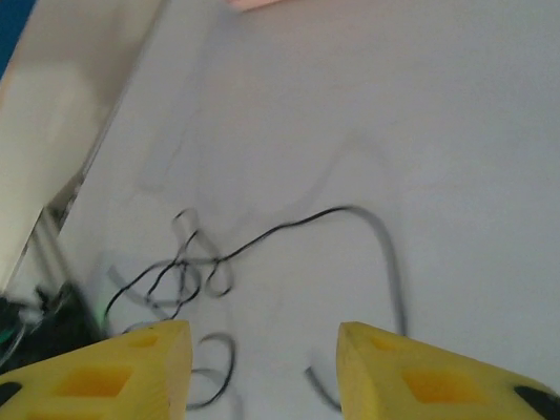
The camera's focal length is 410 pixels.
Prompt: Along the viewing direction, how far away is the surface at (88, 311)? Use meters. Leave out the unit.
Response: 0.445

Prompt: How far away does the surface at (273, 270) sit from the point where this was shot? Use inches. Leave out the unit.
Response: 11.3

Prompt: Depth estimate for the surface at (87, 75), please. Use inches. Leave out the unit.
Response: 24.1

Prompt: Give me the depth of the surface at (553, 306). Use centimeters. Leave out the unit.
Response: 17.8

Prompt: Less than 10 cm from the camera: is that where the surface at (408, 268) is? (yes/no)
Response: no

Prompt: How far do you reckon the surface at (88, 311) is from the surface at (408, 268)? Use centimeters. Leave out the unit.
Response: 36.4

